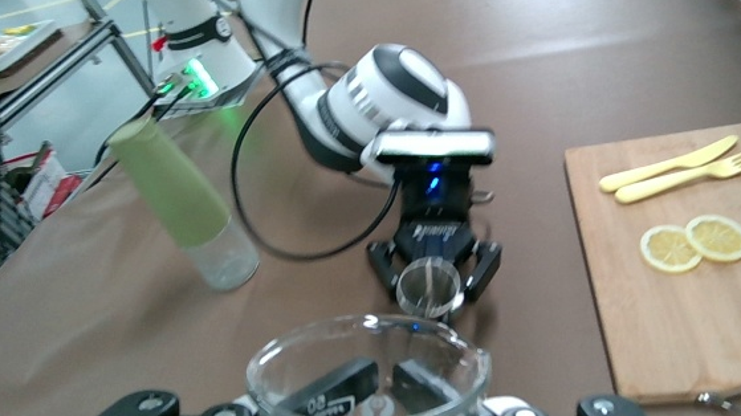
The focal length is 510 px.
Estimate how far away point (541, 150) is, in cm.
70.6
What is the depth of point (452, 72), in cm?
92.4
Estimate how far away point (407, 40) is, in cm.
106.9
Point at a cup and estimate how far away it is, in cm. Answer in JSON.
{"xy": [366, 400], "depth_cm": 13.5}
